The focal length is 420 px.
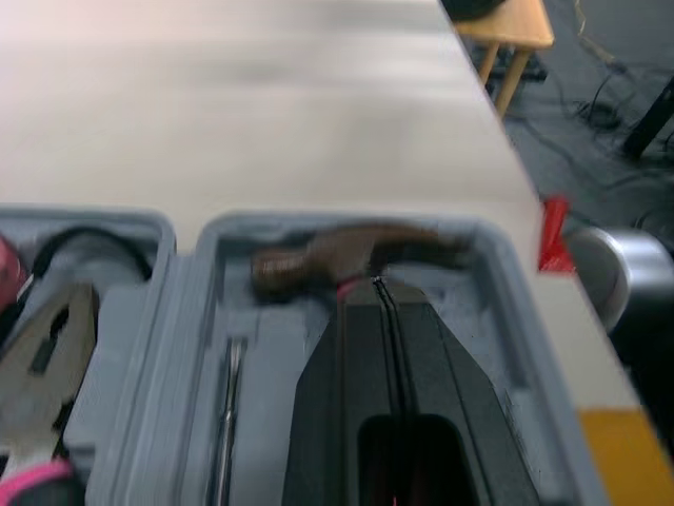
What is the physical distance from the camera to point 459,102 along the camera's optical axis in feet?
0.85

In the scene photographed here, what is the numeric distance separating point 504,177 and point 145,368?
0.19 meters

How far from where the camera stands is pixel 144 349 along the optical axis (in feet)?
0.42

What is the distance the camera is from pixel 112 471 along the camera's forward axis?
0.10 meters

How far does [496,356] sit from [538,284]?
1.81 inches

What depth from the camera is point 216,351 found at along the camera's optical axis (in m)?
0.13

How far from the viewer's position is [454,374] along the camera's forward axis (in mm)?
65

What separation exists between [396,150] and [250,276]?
0.380ft

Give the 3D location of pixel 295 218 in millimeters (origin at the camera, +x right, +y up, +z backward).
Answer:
(-17, 13, -162)

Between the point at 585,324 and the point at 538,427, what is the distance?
0.05m

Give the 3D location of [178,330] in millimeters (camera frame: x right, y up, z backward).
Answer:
(-51, -25, -131)

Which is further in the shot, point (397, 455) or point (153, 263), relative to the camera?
point (153, 263)

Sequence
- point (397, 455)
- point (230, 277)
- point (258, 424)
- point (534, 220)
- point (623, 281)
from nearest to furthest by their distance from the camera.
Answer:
point (397, 455), point (258, 424), point (230, 277), point (534, 220), point (623, 281)

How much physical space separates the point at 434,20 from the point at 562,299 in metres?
0.27

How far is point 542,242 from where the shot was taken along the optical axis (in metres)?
0.18

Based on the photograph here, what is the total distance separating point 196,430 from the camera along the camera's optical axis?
11.5cm

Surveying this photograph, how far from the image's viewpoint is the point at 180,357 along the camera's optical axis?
12.6cm

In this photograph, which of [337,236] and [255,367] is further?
[337,236]

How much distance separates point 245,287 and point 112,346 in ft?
0.15

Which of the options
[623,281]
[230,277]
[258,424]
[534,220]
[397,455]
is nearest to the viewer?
[397,455]

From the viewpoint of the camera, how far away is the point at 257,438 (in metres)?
0.12

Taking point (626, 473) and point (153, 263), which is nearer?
point (626, 473)

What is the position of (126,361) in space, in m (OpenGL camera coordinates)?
(-0.065, -0.033, -0.126)
